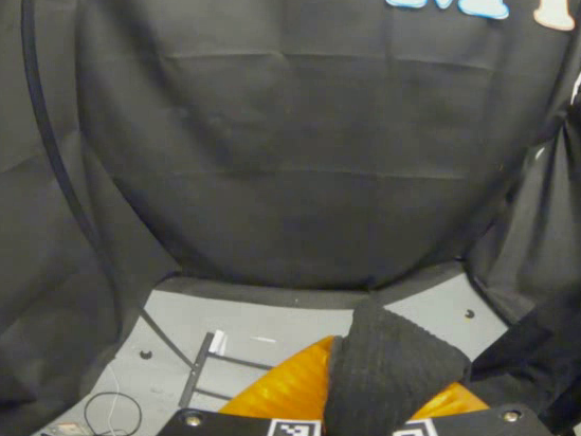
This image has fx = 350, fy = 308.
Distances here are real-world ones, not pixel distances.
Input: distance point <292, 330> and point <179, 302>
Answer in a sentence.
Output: Point <179, 302> lies at a distance from point <292, 330> of about 460 mm.
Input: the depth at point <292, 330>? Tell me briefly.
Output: The z-distance from the camera to point <292, 330> is 1117 mm.
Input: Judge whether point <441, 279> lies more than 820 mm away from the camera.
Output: Yes
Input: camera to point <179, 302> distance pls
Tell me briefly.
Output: From the lens, point <179, 302> is about 1249 mm away.
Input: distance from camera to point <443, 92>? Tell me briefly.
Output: The camera is separated from point <443, 92> by 803 mm.
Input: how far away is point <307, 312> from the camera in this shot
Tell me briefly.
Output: The z-distance from the camera to point <307, 312> is 1164 mm.
